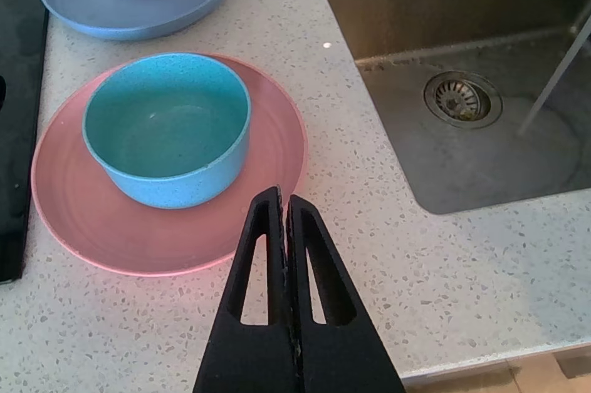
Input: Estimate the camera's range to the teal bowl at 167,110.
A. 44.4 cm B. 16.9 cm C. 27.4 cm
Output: C
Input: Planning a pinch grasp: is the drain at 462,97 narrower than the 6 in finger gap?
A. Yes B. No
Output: A
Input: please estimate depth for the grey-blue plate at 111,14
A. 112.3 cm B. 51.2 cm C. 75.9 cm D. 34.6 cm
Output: D
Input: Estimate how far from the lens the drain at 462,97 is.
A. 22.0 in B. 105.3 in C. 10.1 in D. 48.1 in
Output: A
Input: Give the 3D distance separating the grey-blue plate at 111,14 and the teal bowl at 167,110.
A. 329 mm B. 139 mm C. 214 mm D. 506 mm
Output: B
